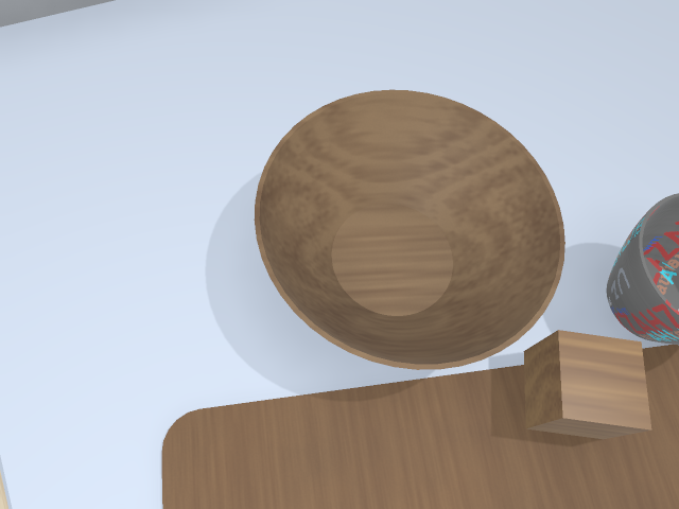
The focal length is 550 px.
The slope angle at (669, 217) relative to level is 77 deg.
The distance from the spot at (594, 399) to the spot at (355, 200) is 13.9 cm.
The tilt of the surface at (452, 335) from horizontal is 52 deg.
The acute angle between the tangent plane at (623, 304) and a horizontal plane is 73 deg.
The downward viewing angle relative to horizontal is 65 deg.
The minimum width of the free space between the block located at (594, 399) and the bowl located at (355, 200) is 1.5 cm.
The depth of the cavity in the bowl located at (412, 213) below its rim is 4.5 cm.
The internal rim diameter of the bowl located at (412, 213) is 12.7 cm.
